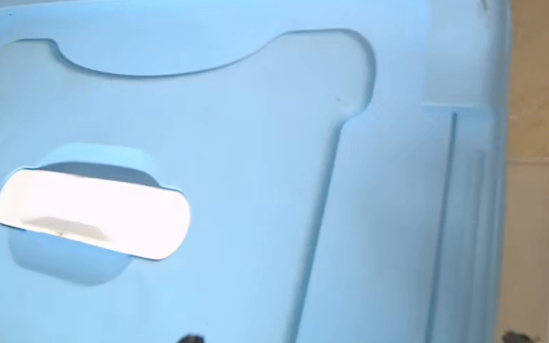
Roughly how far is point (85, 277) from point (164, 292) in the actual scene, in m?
0.041m
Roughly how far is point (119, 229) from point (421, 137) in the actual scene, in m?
0.122m
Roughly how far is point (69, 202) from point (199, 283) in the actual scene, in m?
0.080m
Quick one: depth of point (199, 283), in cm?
17.1cm
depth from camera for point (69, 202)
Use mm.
217mm
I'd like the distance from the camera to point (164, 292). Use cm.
17.8cm
